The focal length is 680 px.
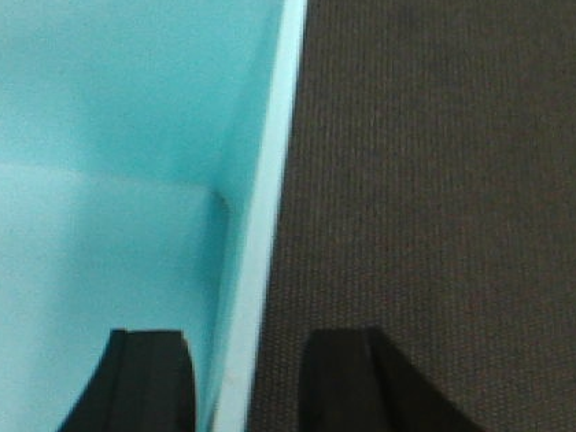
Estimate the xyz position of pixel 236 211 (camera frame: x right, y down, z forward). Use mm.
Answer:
(-16, -1, 211)

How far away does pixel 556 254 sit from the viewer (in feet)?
0.797

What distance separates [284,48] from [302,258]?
10.8cm

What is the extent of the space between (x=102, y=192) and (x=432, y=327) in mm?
117

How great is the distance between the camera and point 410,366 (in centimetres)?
10.3

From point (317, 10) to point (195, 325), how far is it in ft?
0.452

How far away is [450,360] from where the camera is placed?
0.226 m

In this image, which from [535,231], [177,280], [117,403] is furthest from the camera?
[535,231]

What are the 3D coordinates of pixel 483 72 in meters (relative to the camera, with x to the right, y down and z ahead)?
(0.075, -0.056, 0.268)

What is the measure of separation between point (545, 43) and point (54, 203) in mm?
197

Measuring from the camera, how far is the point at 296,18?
13.9 centimetres

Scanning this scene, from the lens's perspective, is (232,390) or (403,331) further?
(403,331)

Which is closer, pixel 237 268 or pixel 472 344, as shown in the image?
pixel 237 268

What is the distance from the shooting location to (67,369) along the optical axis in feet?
0.659

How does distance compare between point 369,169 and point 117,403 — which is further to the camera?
point 369,169

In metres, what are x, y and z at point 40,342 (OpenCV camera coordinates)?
(-0.074, 0.038, 0.203)

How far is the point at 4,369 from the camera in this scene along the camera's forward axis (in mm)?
200

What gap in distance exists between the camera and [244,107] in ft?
0.594

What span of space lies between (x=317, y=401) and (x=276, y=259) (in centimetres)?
13.5

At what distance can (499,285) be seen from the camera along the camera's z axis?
237 mm

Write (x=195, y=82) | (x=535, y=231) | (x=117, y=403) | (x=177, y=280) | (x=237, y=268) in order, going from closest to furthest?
(x=117, y=403), (x=237, y=268), (x=195, y=82), (x=177, y=280), (x=535, y=231)

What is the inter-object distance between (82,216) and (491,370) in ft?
0.461

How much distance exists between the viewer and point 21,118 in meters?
0.202
